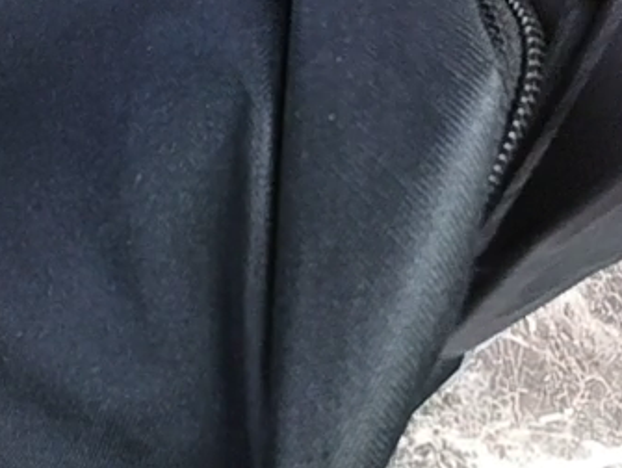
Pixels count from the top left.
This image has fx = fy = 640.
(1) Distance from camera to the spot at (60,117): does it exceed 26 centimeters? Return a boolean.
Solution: False
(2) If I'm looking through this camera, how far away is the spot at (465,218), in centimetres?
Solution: About 7.6 centimeters
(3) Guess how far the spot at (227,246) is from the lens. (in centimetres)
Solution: About 10.4 centimeters
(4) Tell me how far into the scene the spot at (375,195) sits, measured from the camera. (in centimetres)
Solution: About 8.2 centimeters
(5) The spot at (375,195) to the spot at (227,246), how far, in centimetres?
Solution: About 3.2 centimeters
